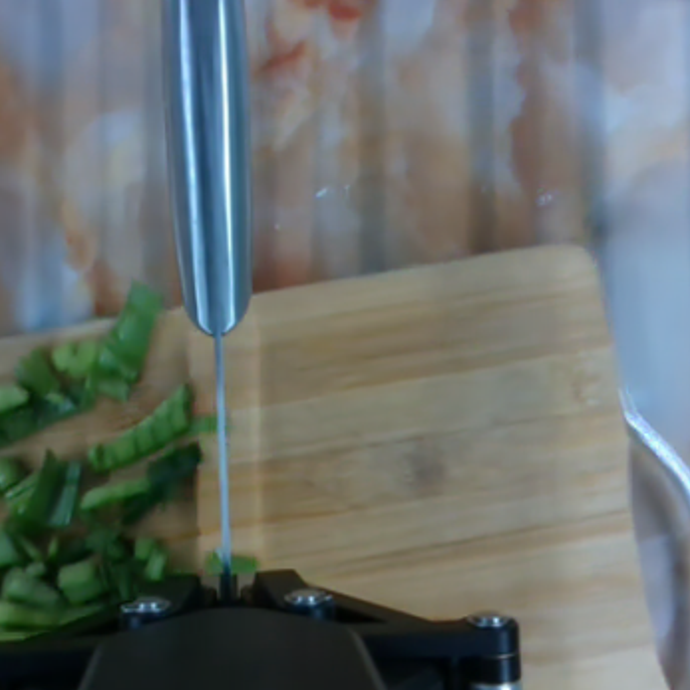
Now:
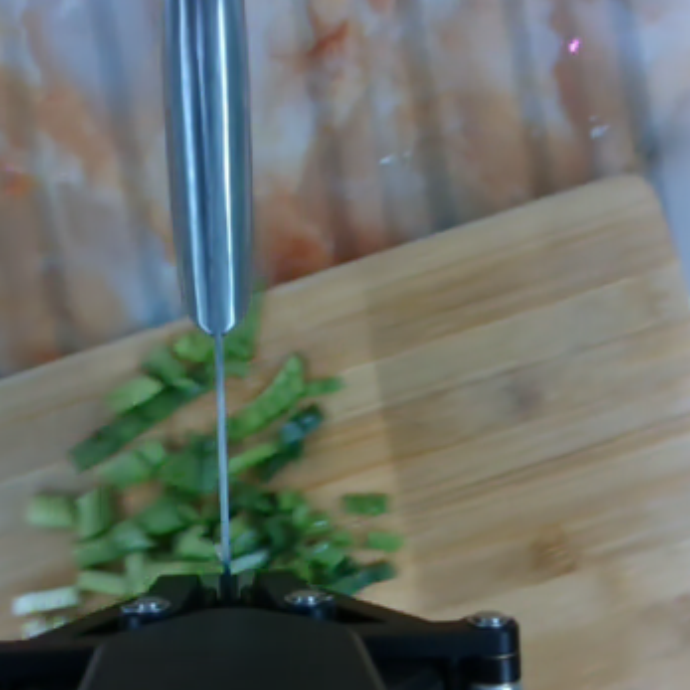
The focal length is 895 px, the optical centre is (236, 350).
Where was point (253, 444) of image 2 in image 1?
[118, 479]
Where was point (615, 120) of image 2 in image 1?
[566, 188]
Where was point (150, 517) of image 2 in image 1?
out of view
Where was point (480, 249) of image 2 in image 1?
[403, 299]
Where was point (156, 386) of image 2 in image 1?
[22, 397]
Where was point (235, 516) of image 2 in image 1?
[83, 558]
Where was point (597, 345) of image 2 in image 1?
[516, 423]
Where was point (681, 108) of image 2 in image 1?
[634, 188]
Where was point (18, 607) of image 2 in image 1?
out of view
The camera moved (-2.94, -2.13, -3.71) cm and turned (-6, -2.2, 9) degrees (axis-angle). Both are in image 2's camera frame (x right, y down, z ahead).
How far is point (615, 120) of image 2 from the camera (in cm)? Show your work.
In image 1: (566, 188)
Lens distortion: small
Corrected for the turn = (566, 188) rotated by (6, 2.2, -9) degrees = (577, 31)
Disparity in y = 31 - 120 = -89 px
Pixels from centre = 31 - 350 = -319 px
Depth = (focal length × move down - pixels from centre × move ahead) / disparity = (895 × (-2.13) - (-319) × (-3.71)) / (-89) = (-1906.35 - 1183.49) / (-89) = -3089.84 / (-89) = 34.7 cm
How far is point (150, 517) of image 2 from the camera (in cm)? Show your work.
In image 1: out of view, so can't triangulate
Estimated depth ≈ 34.6 cm
